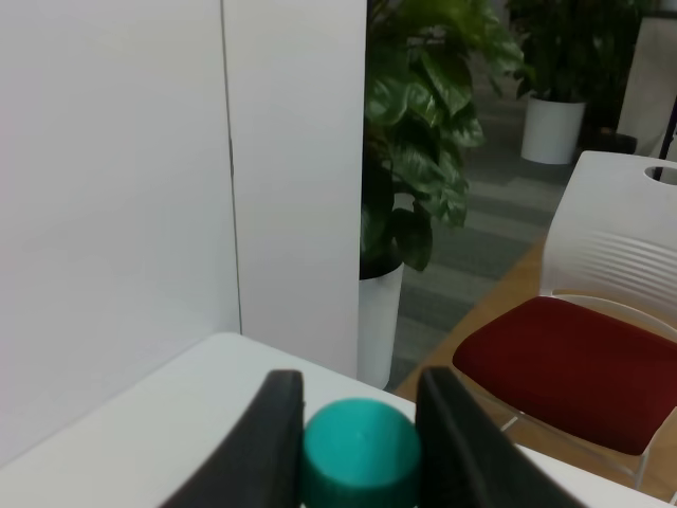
Operator: Estimate the true distance between the spot at pixel 516,373 and the white chair at 608,266.
(1) 161 millimetres
(2) 385 millimetres
(3) 249 millimetres
(4) 594 millimetres
Robot: 2
Operator: Kindly provide the distance between the spot at pixel 334,188 and the spot at pixel 548,214.
(1) 1245 millimetres
(2) 1815 millimetres
(3) 2645 millimetres
(4) 3856 millimetres
Robot: 3
Operator: The white chair at 608,266 or the spot at pixel 516,373: which one is nearer the camera?
(1) the white chair at 608,266
(2) the spot at pixel 516,373
Robot: 2
